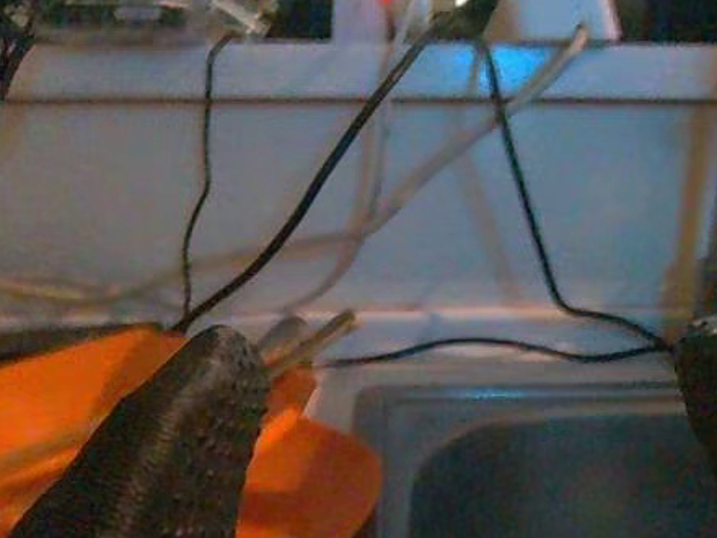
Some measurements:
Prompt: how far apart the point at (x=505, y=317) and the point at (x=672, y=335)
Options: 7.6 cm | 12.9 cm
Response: 12.9 cm

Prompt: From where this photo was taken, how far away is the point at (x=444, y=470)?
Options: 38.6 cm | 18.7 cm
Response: 38.6 cm

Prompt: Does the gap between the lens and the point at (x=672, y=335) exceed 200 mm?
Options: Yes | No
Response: Yes

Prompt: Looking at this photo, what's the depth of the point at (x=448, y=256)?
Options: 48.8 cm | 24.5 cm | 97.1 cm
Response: 48.8 cm

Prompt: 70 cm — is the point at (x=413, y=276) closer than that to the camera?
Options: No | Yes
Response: Yes

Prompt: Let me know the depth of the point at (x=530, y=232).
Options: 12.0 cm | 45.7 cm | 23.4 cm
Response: 45.7 cm

